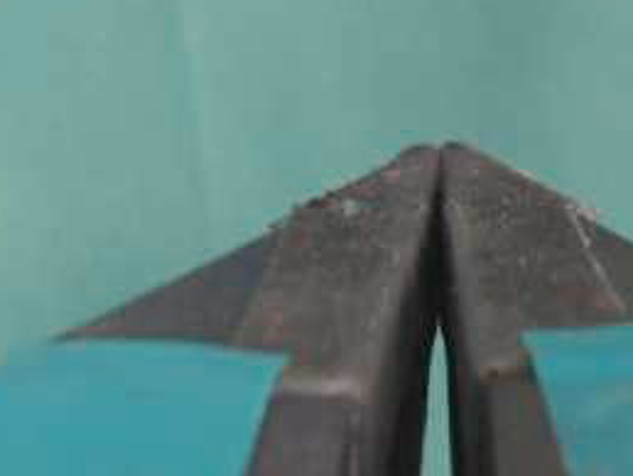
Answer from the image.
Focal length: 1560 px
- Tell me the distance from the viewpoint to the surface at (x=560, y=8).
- 37.2 cm or so.
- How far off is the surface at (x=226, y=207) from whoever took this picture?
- 38.6 cm from the camera.
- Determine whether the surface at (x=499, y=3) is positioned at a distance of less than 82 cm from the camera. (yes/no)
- Yes
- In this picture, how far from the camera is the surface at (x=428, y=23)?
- Looks like 37.2 cm.
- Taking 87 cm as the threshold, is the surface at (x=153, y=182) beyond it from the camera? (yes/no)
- No
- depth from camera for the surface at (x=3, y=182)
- 38.0 cm or so.
